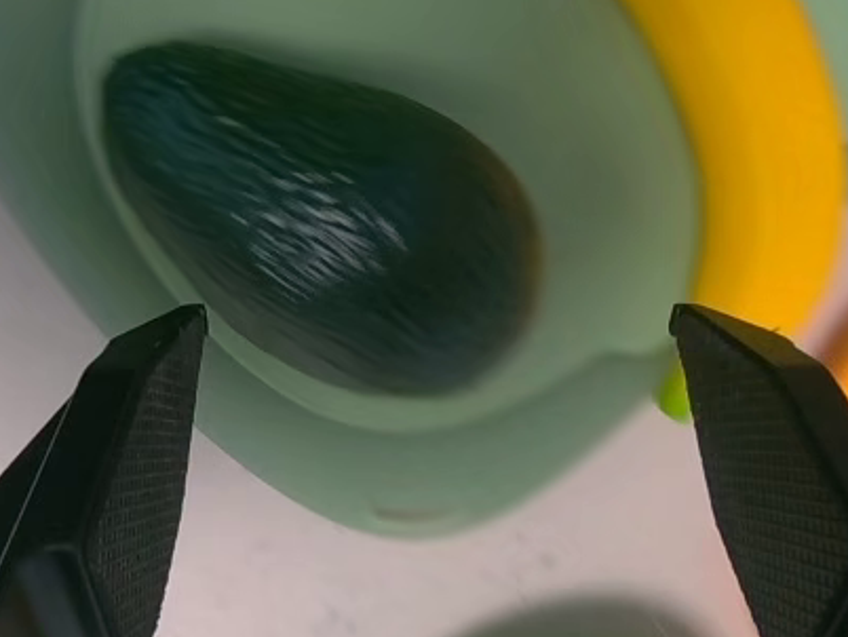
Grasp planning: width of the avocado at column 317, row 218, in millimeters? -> Probably around 64 millimeters.
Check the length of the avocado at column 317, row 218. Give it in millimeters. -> I'd guess 101 millimeters.
